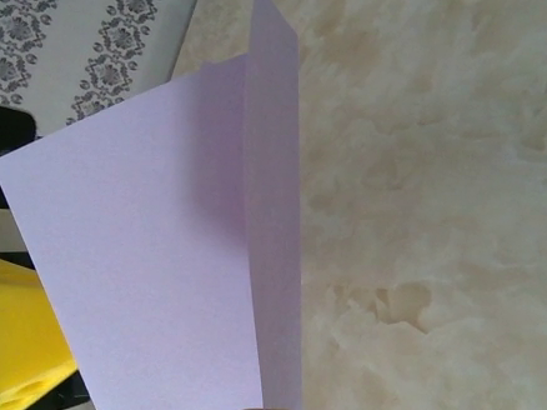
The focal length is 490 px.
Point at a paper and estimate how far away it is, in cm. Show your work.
Pixel: (155, 208)
Edge pixels: (48, 294), (297, 189)
Size in pixels = √((297 − 48)² + (294 − 189)²) = 270 px
Real size ≈ 6.9 cm
Distance from the camera = focal length × real size ÷ size in pixels = 490 × 6.9 ÷ 270 = 12.5 cm
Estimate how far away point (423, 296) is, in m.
0.276
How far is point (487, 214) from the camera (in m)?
0.259
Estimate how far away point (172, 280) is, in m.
0.117
